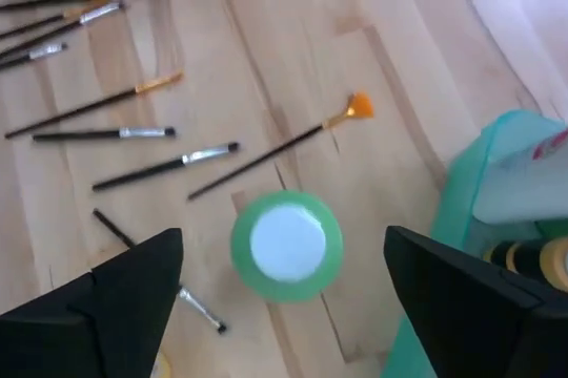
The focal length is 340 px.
With col = 1 - int(2 * x / width), which index would the translucent green tray at (520, 129) get, column 1 or column 0? column 0
Would lifting the translucent green tray at (520, 129) straight up in the picture leave it on the left side of the image? no
